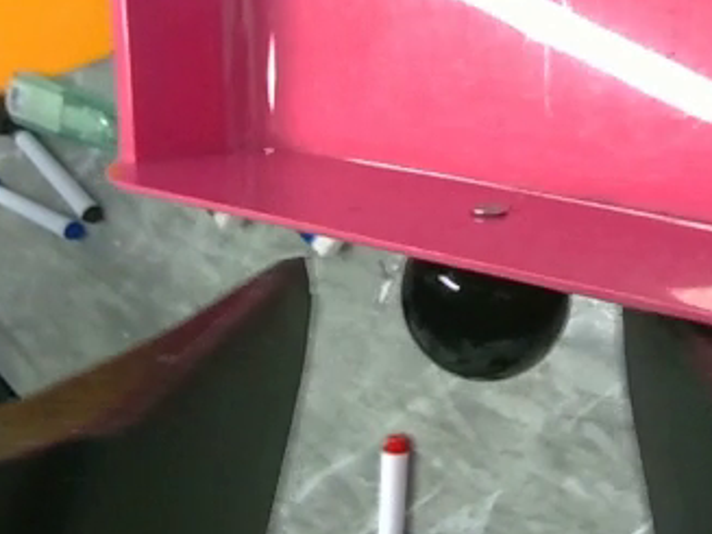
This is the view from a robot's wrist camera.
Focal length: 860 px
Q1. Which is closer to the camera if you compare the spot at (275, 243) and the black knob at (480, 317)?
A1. the black knob at (480, 317)

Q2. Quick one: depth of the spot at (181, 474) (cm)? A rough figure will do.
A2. 10 centimetres

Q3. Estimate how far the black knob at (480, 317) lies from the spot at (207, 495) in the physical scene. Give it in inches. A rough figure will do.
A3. 3 inches

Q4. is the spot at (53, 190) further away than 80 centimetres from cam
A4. no

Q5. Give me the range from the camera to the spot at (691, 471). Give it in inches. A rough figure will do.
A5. 4 inches

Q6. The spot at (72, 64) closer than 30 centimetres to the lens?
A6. no

